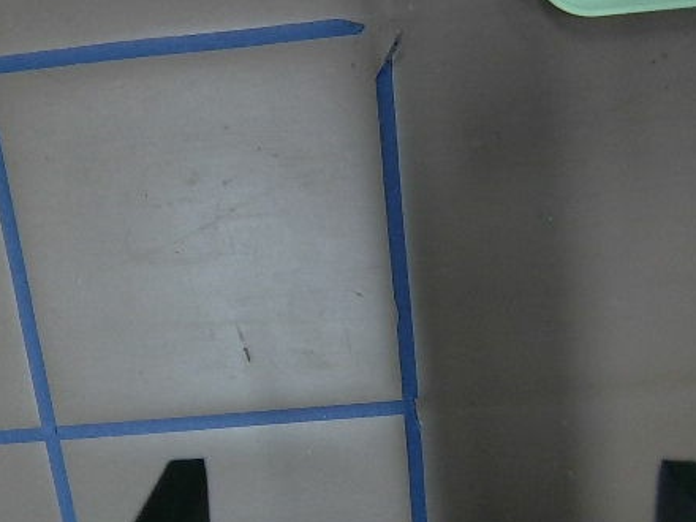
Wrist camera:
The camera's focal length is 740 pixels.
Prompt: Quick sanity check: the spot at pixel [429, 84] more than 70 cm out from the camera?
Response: No

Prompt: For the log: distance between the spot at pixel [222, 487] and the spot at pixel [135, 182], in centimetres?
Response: 21.2

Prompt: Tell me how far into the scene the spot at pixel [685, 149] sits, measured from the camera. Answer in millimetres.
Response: 429

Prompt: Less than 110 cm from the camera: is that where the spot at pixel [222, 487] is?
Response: Yes

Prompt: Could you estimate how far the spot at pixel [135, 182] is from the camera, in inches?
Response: 17.8

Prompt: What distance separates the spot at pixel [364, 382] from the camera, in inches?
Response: 18.9

